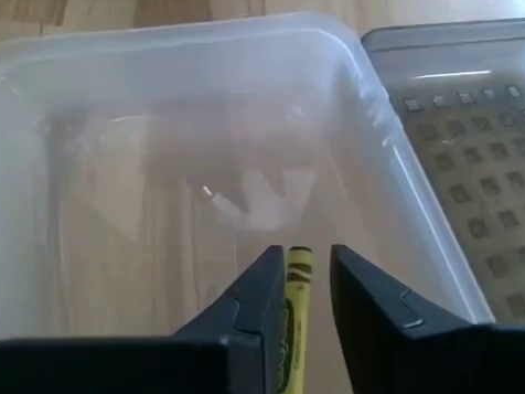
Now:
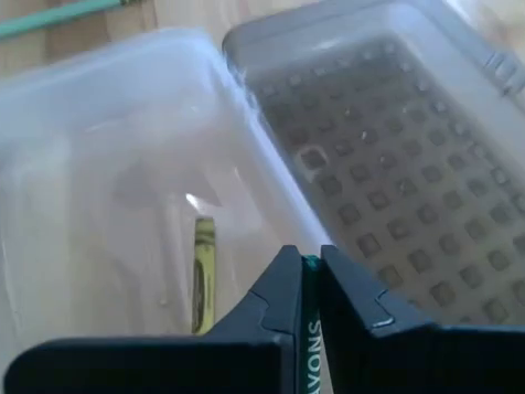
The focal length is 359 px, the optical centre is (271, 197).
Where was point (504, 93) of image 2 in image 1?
out of view
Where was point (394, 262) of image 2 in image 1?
hidden
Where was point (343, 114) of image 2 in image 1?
[463, 155]
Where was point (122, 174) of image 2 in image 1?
[210, 173]
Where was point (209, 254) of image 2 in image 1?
[302, 294]
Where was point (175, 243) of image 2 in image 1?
hidden
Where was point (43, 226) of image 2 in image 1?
[110, 217]
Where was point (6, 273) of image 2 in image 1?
[59, 266]
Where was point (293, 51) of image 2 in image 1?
[411, 70]
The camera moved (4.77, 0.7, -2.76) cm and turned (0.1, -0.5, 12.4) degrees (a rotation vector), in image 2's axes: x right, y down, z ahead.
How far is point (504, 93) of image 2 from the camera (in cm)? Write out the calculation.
In image 1: out of view, so can't triangulate
Depth ≈ 20.6 cm
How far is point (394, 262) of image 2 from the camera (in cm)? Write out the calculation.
In image 1: hidden, so can't triangulate
Depth ≈ 16.3 cm
